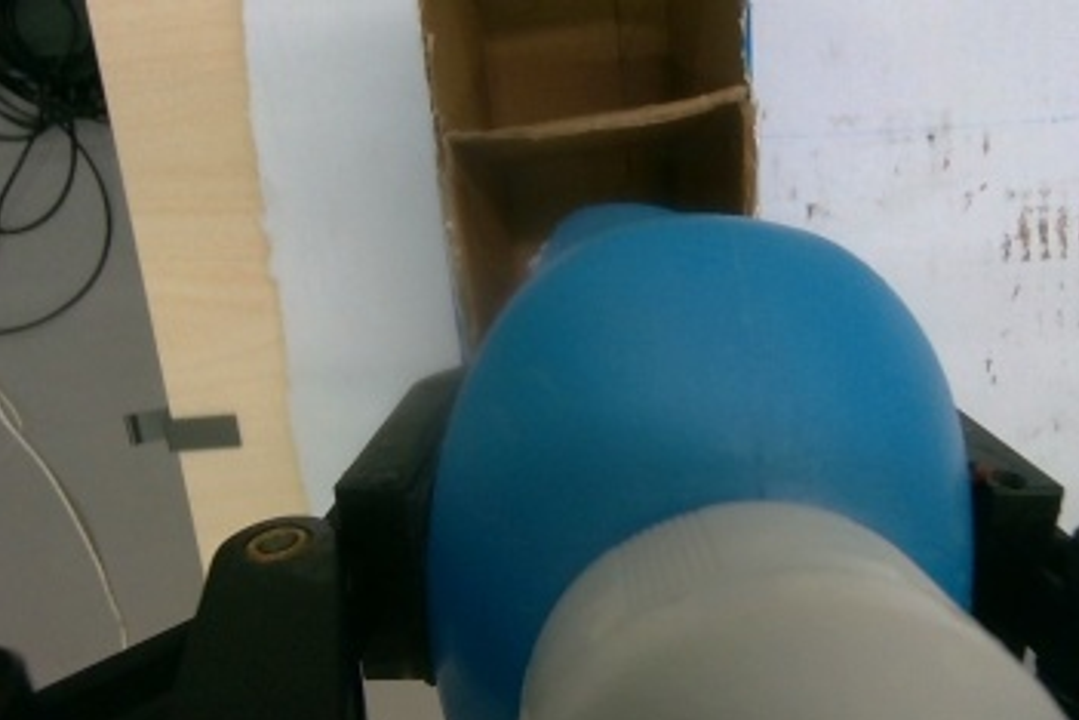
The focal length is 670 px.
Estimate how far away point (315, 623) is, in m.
0.060
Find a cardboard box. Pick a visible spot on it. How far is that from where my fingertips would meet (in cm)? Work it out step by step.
Where the fingertips would meet: pixel (655, 414), depth: about 11.4 cm
Cardboard box: pixel (573, 127), depth: about 20.9 cm
Forward = object depth - fingertip depth = 20.9 - 11.4 = 9.5 cm
Right of the fingertips: about -1.8 cm
Down from the fingertips: about -8.4 cm
Straight-line distance = sqrt(forward^2 + right^2 + down^2) = sqrt(9.5^2 + (-1.8)^2 + (-8.4)^2) = 12.8 cm
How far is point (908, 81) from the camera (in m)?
0.361
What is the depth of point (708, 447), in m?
0.069
